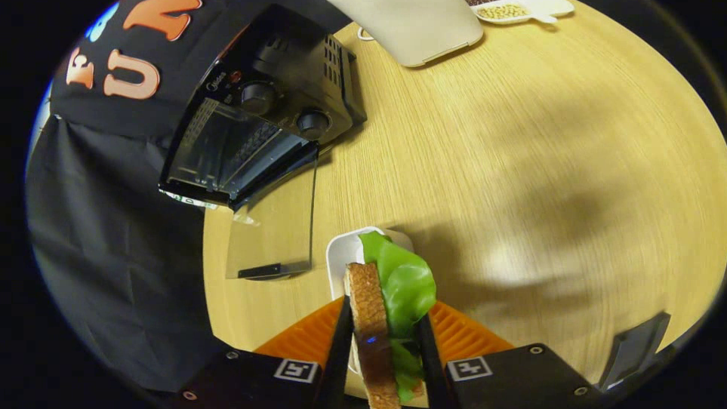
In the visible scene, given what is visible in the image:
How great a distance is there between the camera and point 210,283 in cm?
57.4

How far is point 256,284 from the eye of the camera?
388mm

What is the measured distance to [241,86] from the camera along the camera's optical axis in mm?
188

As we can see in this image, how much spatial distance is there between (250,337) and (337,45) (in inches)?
25.24

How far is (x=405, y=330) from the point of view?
0.109m

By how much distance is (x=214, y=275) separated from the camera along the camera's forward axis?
0.539 m

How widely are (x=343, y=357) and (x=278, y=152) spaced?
313mm

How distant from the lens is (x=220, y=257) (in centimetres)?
50.4

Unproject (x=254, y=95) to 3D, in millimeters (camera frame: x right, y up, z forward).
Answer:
(-101, 111, 188)

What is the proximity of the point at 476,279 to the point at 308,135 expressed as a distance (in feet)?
0.769

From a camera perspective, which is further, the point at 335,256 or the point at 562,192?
the point at 335,256

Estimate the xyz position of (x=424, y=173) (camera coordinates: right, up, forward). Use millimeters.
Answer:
(56, 32, 220)

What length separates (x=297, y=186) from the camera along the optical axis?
0.328m

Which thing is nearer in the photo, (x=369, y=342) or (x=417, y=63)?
(x=369, y=342)

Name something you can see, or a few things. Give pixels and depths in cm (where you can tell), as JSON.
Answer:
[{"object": "wooden table", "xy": [532, 144], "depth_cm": 16.2}, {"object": "black toaster oven", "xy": [261, 114], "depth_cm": 21.4}, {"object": "white toaster", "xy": [408, 4]}, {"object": "sandwich", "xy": [377, 330], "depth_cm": 10.8}, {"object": "small white dish", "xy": [343, 256], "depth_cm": 22.7}, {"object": "white divided tray", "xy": [521, 1]}]

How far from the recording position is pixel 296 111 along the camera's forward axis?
9.28 inches

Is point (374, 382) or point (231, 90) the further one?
point (231, 90)

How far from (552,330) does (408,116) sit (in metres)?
0.276
